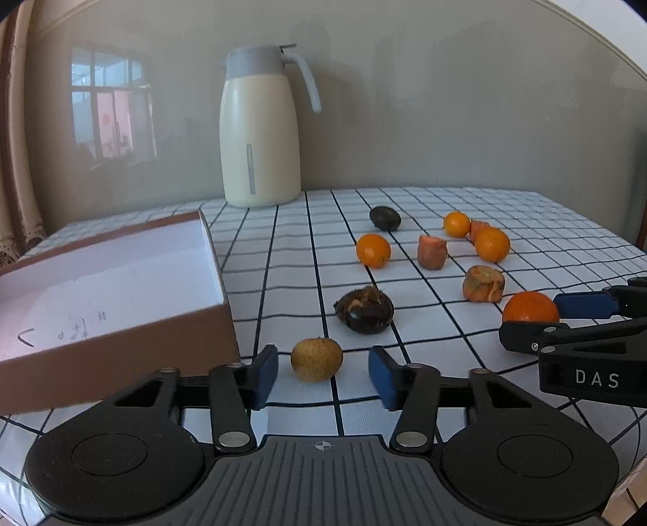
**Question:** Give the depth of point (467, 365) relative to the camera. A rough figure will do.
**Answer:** ~17 centimetres

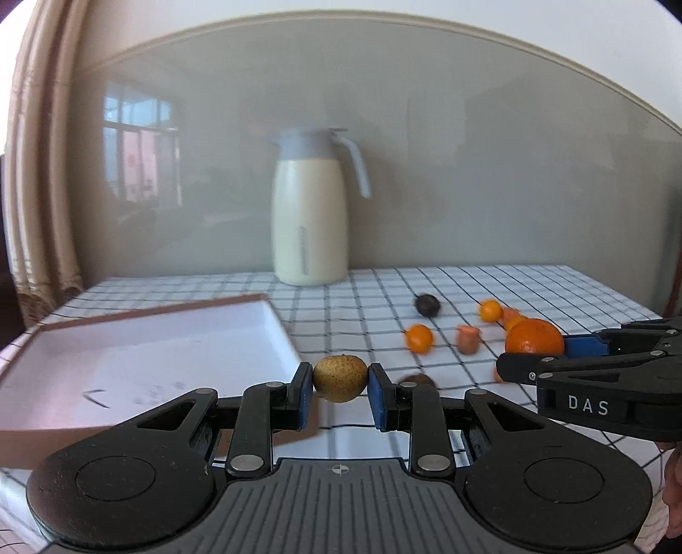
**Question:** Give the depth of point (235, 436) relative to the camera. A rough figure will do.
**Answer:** ~7 centimetres

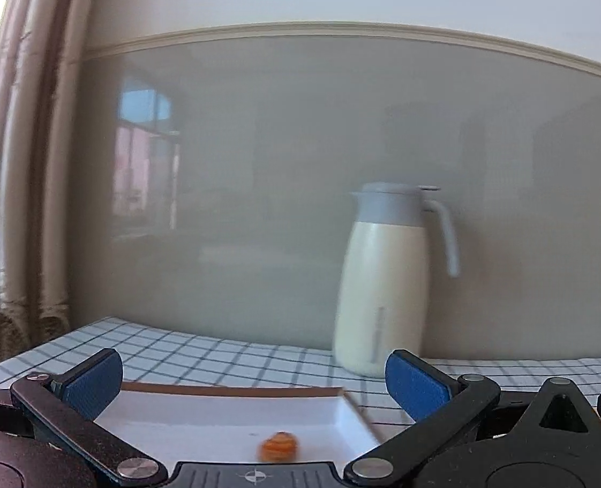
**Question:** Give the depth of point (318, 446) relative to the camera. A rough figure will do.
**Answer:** ~35 centimetres

